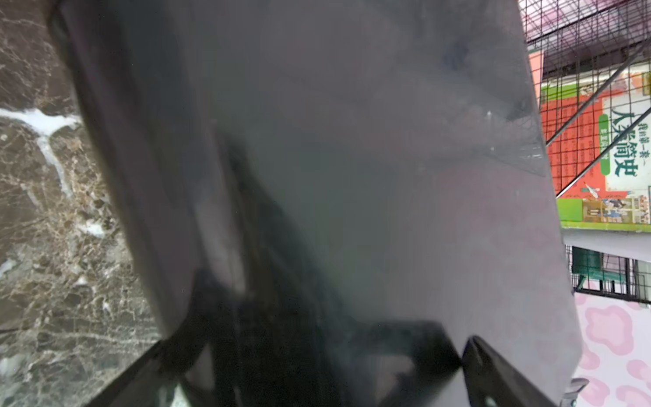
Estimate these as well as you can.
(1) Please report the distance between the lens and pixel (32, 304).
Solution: 17.8 cm
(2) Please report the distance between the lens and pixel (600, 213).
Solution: 35.6 cm
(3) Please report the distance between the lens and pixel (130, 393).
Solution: 7.0 cm
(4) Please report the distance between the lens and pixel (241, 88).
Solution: 6.8 cm
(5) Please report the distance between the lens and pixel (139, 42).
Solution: 6.0 cm
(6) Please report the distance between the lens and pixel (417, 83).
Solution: 10.4 cm
